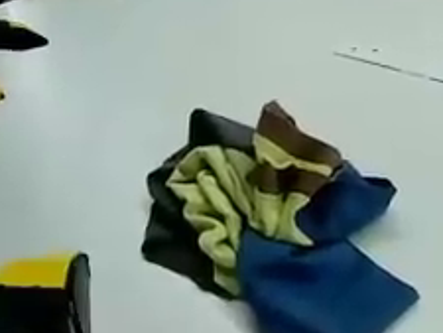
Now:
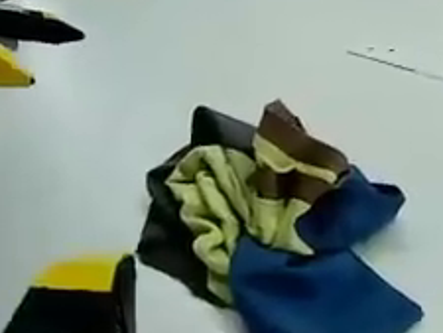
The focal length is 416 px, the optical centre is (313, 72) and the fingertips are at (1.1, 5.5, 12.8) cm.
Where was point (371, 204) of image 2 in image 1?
[363, 197]
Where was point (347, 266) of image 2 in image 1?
[345, 255]
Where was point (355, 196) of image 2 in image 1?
[348, 189]
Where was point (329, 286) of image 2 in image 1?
[330, 274]
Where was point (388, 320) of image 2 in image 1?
[386, 303]
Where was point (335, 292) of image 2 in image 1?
[336, 280]
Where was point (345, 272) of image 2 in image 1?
[343, 261]
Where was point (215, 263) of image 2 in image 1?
[221, 257]
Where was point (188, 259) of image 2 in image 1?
[194, 255]
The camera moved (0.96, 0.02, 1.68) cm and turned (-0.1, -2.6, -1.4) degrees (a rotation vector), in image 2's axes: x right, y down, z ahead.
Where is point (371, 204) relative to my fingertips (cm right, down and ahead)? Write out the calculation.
Same point in image 1: (363, 197)
Lens distortion: small
Without the rotation = (363, 197) rotated by (0.1, 2.6, 1.4) degrees = (379, 198)
Parallax in x = 379 − 371 = 8 px, too small to triangulate
Estimated depth ≈ 29.2 cm
Right of the camera ≈ 4.2 cm
Down from the camera ≈ 9.7 cm
Offset = (right, down, depth) − fingertips = (4.2, 9.7, 29.2) − (1.1, 5.5, 12.8) = (3.1, 4.2, 16.4) cm
Between the fingers? no
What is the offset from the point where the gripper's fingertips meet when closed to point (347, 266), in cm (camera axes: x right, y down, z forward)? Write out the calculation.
Same point in image 1: (345, 255)
Lens distortion: significant, but it mostly cancels in the depth
Without the rotation = (345, 255) rotated by (0.1, 2.6, 1.4) degrees = (360, 256)
Parallax in x = 360 − 347 = 13 px
Pixels from centre = 360 − 313 = 47 px
Depth = (focal length × move right − pixels from centre × move ahead) / parallax = (416 × 0.96 − 47 × 1.68) / 13 = (399.36 − 78.96) / 13 = 320.4 / 13 = 24.6 cm
Right of the camera ≈ 2.2 cm
Down from the camera ≈ 12.5 cm
Offset = (right, down, depth) − fingertips = (2.2, 12.5, 24.6) − (1.1, 5.5, 12.8) = (1.1, 7.0, 11.8) cm
Between the fingers? no
